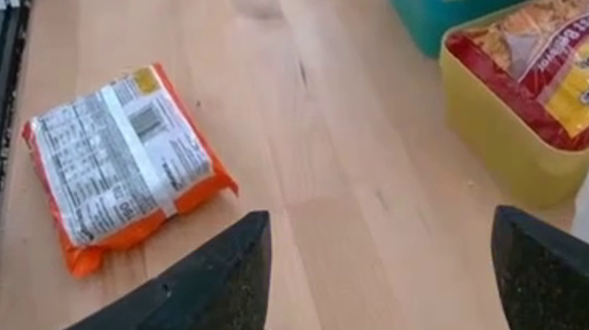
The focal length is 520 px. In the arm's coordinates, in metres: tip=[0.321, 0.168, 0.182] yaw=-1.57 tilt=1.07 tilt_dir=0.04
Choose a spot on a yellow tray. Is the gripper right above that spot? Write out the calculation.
Yellow tray: at (541, 172)
Where the gripper would land: below the image
Offset right in the image ≈ 0.102 m
Offset up in the image ≈ 0.134 m
Image right, in the arm's axes = (cos(yaw), sin(yaw)) = (cos(-1.57), sin(-1.57)) = (0.001, -1.000)
Image up, in the arm's axes = (-sin(yaw), cos(yaw)) = (1.000, 0.001)
Move = offset right · image right + offset up · image up = 0.102 · (0.001, -1.000) + 0.134 · (1.000, 0.001) = (0.134, -0.102) m
New position = tip + move = (0.321, 0.168) + (0.134, -0.102) = (0.455, 0.066) m
Distance to move = √(0.134² + (-0.102)²) = 0.168 m
Lined up (within 0.02 m)? 0.168 ≥ 0.02, so no
